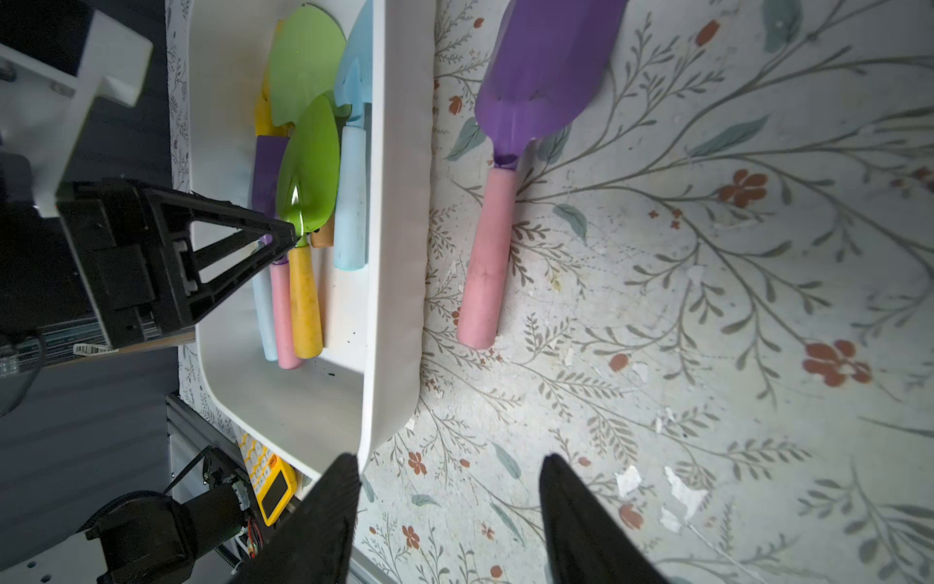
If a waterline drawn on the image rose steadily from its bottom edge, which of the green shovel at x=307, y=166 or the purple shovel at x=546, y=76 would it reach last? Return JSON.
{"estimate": "the purple shovel"}
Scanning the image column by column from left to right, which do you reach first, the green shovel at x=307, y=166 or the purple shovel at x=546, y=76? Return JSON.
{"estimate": "the green shovel"}
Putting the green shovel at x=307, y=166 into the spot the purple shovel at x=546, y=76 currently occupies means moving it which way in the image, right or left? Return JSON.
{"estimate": "right"}
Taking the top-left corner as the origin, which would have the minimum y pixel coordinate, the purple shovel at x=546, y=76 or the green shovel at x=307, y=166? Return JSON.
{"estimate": "the purple shovel"}
